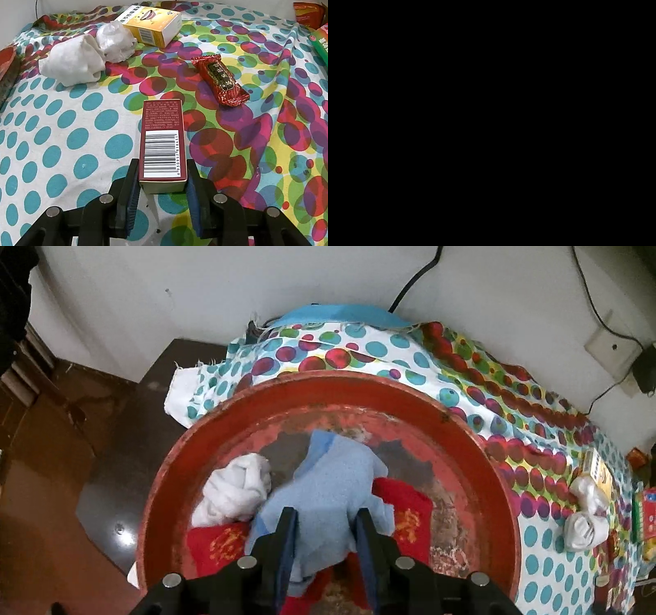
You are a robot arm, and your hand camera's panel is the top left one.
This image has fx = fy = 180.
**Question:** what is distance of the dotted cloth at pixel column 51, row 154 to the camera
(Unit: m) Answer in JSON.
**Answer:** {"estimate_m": 0.151}

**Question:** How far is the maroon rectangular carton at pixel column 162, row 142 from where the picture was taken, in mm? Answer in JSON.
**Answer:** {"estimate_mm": 111}

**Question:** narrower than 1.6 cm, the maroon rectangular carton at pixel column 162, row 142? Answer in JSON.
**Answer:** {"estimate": false}

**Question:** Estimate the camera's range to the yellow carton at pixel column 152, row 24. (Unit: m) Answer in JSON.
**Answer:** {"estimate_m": 0.205}

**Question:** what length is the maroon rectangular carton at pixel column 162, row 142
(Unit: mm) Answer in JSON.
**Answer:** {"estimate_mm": 65}

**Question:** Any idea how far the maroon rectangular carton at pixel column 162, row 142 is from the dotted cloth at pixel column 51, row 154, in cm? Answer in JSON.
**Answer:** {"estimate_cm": 11.8}

